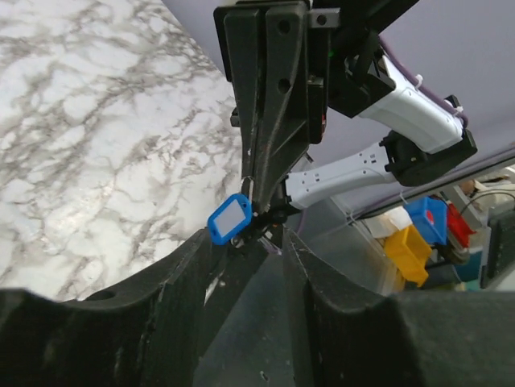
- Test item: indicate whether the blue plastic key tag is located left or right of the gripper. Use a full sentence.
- With the gripper as reference, the blue plastic key tag sits to the left.
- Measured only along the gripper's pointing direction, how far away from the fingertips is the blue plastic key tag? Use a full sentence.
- The remaining forward travel before the fingers are even with the blue plastic key tag is 1.5 in.
